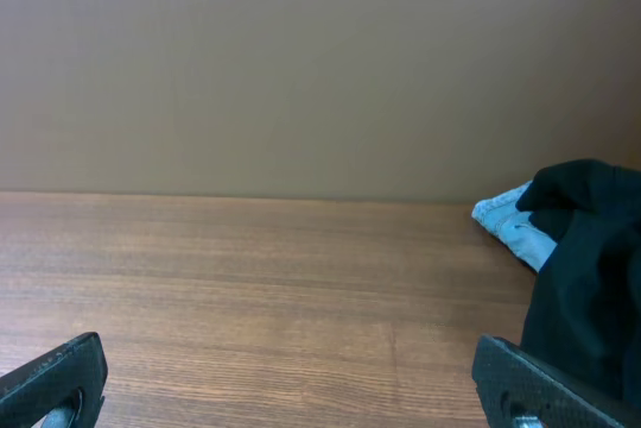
How far ahead, along the approach direction, is the dark fabric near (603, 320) from the gripper fingers (centimeters)? Answer in JSON.
Answer: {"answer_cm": 13.5}
How far should you strafe to line up with the dark fabric (centimeters)? Answer in JSON. Count right as positive.
Answer: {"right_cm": 20.7}
